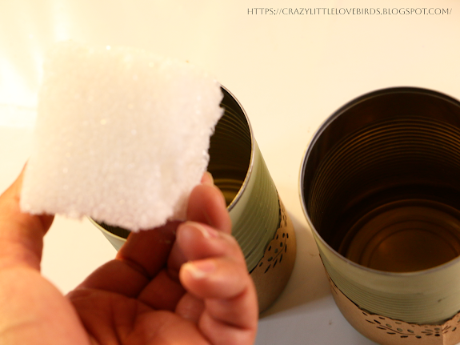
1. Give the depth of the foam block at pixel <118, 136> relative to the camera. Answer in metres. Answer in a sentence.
In camera coordinates, the foam block at pixel <118, 136> has a depth of 0.242 metres.
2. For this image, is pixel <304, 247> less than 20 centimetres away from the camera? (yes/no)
no
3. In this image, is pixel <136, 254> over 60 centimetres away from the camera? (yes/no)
no
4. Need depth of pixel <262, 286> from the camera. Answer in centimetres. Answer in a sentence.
In camera coordinates, pixel <262, 286> has a depth of 32.1 centimetres.
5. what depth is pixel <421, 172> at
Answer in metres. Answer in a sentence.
In this image, the depth of pixel <421, 172> is roughly 0.336 metres.
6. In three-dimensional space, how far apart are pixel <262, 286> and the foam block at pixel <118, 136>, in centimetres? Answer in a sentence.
Pixel <262, 286> and the foam block at pixel <118, 136> sit about 11.5 centimetres from each other.
